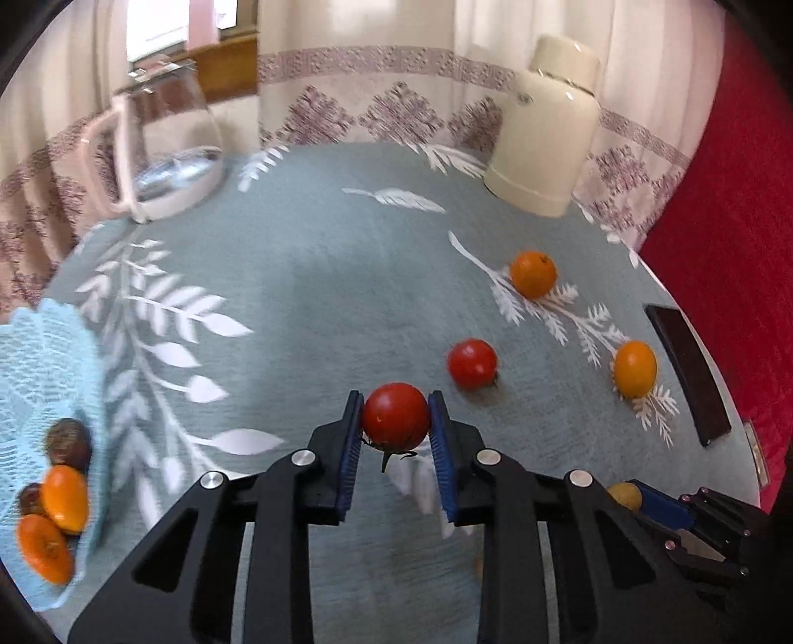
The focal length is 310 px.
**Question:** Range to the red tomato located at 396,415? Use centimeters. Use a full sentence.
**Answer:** The camera is separated from the red tomato located at 396,415 by 10.6 cm.

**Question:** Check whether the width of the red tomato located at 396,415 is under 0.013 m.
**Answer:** No.

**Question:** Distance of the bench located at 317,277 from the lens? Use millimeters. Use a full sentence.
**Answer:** The bench located at 317,277 appears at a camera distance of 223 mm.

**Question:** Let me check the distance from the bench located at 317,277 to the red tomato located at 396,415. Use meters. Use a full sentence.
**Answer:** A string stretched from the bench located at 317,277 to the red tomato located at 396,415 would measure 0.147 m.

